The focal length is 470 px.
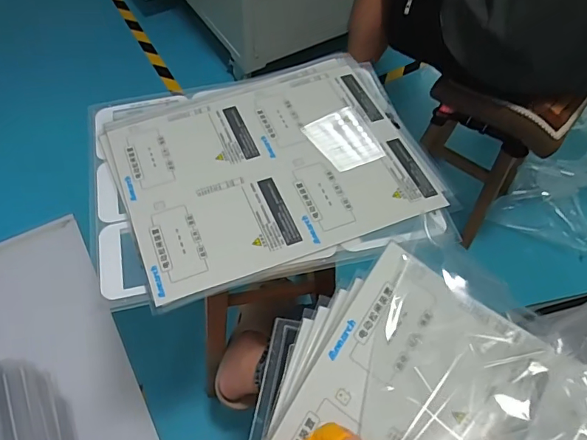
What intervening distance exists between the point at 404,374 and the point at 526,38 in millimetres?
555

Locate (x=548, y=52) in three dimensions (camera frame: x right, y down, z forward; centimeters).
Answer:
(37.8, -25.0, 71.5)

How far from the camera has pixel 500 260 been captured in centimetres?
137.5

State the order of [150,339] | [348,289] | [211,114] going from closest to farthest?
[348,289] → [211,114] → [150,339]

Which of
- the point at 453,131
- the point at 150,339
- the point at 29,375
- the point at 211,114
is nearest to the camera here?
the point at 211,114

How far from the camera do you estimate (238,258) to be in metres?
0.53

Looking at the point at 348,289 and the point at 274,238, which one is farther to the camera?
the point at 274,238

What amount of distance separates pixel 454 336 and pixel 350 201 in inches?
8.11

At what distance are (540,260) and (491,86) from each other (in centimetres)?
67.8

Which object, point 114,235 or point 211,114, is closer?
point 114,235

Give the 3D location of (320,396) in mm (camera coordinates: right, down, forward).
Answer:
(22, 148, 393)

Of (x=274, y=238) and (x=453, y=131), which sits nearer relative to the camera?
(x=274, y=238)

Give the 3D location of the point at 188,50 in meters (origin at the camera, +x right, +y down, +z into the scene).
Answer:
(-0.373, -0.600, 1.629)

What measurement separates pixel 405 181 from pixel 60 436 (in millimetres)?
766

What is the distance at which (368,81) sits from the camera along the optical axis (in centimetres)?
69.4

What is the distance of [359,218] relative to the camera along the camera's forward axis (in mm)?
563

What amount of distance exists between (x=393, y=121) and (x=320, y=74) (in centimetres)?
13.3

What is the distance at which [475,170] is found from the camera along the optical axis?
3.574 ft

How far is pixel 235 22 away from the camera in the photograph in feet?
4.54

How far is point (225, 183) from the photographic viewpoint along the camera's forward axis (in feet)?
1.90

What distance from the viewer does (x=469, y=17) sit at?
743 mm

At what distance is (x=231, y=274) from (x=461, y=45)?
56.5 centimetres

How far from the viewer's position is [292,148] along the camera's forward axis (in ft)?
2.03
